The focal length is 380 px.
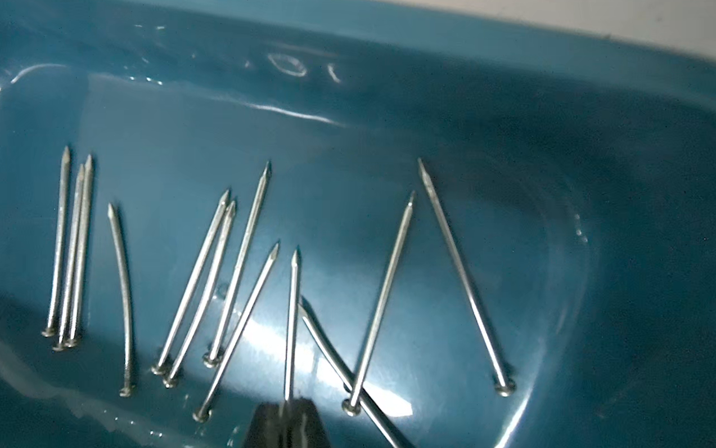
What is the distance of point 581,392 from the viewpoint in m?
0.12

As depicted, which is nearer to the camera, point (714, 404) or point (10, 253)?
point (714, 404)

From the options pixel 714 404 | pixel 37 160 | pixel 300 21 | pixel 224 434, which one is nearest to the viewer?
pixel 300 21

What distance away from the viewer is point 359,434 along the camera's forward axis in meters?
0.14

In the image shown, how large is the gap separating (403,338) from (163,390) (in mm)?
98

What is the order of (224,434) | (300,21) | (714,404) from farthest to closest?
(224,434) > (714,404) > (300,21)

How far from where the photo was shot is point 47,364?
0.14 m

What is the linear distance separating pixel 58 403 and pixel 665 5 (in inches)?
9.63

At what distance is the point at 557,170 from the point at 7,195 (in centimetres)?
19.2

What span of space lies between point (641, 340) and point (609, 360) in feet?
0.04

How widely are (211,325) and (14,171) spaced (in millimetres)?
97

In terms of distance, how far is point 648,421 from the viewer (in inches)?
4.05

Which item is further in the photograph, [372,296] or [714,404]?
[372,296]

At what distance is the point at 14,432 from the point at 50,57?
0.14m

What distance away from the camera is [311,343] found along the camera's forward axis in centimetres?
13.7

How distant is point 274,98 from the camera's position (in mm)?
115

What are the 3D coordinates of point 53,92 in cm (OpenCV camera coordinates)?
(-11.0, -4.5, 11.6)

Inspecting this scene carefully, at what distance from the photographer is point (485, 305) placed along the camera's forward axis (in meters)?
0.13

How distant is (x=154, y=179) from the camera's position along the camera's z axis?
12.5 cm

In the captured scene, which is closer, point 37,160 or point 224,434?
point 37,160

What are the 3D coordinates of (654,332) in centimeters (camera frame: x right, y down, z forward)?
(6.5, 2.3, 10.3)

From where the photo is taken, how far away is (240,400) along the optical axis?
0.14 meters

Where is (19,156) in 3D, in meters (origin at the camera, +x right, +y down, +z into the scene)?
(-0.131, -0.024, 0.122)
